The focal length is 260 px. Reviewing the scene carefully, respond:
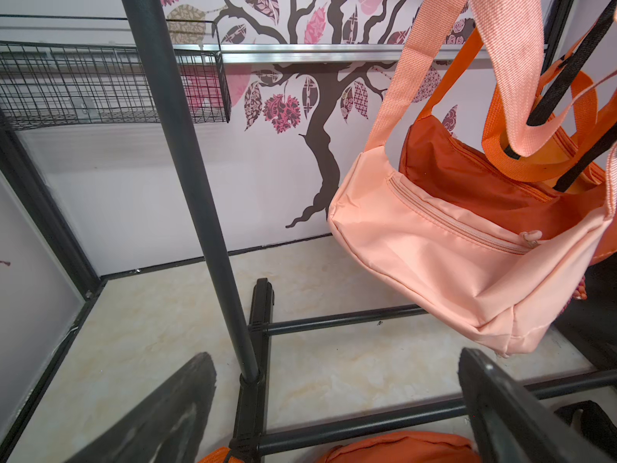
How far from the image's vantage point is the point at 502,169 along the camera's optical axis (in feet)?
0.998

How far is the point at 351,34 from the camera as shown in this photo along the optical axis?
540 millimetres

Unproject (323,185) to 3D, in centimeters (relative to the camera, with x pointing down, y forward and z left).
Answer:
(-11.8, 70.4, -4.5)

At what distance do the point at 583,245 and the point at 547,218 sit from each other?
110mm

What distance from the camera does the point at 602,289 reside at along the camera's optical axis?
0.267 meters

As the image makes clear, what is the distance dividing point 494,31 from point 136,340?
2.015 ft

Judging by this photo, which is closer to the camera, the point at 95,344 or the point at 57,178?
the point at 95,344

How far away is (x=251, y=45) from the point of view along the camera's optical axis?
499mm

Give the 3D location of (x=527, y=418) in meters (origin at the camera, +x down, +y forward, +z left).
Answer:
(0.043, 0.060, -0.054)

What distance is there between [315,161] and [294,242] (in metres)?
0.222

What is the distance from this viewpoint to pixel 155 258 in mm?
670

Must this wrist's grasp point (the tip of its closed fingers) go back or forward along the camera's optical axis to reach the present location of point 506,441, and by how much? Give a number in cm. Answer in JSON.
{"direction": "back", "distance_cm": 2.3}

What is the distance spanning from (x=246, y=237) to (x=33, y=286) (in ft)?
1.273

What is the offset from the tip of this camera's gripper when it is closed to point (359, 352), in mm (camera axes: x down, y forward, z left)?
(146, 346, -81)

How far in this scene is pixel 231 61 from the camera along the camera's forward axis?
1.633 feet

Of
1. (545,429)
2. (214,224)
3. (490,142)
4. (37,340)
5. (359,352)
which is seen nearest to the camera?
(545,429)

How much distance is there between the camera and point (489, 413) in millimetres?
77

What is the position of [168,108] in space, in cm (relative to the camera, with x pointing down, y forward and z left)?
(-8.5, 19.8, 10.2)

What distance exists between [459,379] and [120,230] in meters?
0.706

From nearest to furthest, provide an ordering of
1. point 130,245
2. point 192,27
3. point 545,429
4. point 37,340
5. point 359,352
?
1. point 545,429
2. point 359,352
3. point 192,27
4. point 37,340
5. point 130,245

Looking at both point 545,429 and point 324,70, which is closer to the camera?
point 545,429

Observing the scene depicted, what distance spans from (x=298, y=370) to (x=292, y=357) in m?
0.025

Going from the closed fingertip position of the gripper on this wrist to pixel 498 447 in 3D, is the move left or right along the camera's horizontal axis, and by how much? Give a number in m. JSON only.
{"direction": "right", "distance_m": 0.048}

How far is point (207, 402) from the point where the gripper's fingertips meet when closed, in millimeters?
46

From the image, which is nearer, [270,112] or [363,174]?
[363,174]

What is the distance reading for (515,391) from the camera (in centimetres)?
6.8

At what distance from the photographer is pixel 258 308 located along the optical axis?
1.604 feet
